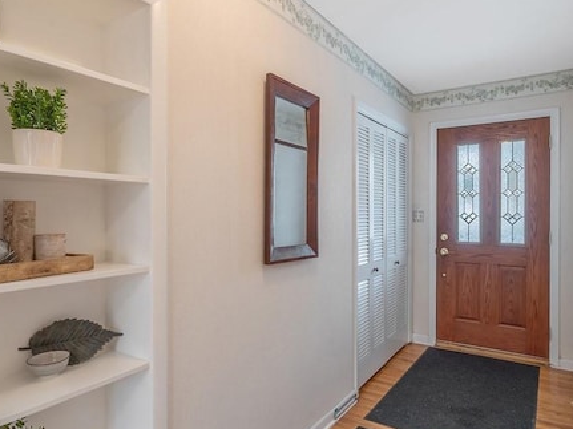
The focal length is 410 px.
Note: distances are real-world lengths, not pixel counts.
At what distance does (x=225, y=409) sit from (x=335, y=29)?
215 centimetres

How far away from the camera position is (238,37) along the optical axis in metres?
1.75

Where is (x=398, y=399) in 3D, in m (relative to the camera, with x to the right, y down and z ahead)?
(0.77, 1.26, 2.75)

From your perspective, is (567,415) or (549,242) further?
(549,242)

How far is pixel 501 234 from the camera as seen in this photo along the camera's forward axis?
3480mm

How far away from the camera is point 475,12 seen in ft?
7.34

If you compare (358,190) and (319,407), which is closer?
(319,407)

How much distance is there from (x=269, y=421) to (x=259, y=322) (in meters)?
0.50

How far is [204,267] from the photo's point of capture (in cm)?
159

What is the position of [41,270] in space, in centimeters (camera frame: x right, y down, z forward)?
(-63, 14, 107)

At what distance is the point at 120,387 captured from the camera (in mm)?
1375

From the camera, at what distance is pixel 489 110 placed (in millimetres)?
3494

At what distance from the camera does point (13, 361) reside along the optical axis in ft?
3.85

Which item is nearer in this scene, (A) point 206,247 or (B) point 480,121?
(A) point 206,247

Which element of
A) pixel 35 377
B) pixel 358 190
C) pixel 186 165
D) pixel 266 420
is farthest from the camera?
pixel 358 190

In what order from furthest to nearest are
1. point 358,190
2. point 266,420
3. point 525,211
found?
point 525,211
point 358,190
point 266,420

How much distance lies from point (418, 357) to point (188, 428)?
8.28 feet

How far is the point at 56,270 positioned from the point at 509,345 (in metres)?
3.63

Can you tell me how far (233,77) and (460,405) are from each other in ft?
8.07

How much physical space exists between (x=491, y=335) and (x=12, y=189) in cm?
371

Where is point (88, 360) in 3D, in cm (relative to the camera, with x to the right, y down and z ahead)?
(-62, 46, 130)

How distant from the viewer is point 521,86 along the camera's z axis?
3.35 meters

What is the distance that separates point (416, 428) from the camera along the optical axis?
2389 millimetres
